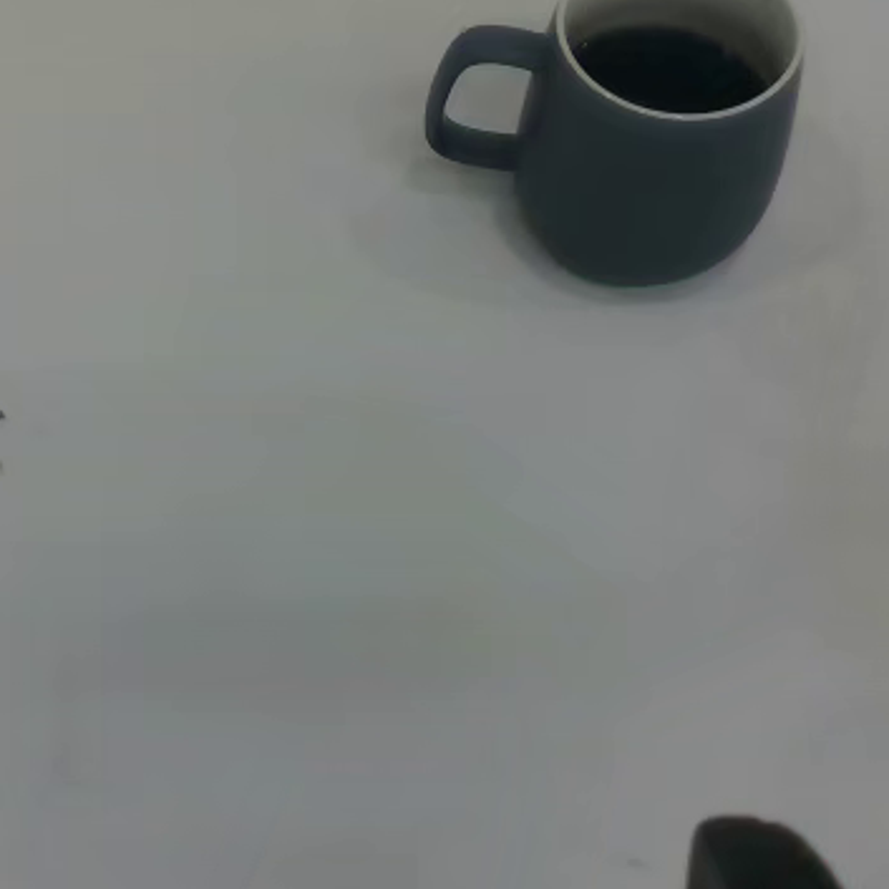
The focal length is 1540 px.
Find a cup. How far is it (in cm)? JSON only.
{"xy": [658, 142], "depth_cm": 50.3}
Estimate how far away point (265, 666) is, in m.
0.518
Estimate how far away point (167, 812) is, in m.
0.498
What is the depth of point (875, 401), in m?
0.554
